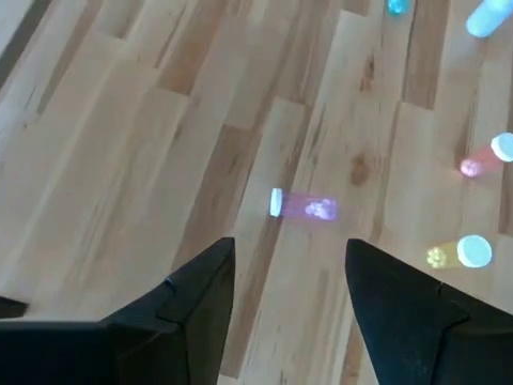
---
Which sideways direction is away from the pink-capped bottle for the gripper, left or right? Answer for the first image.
left

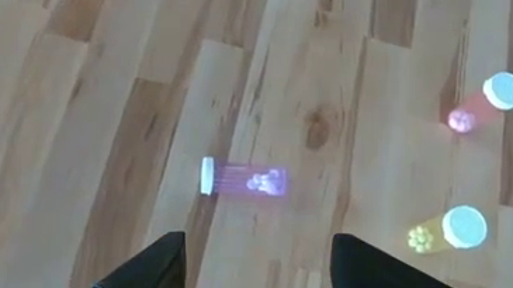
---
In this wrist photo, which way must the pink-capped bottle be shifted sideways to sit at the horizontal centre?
left

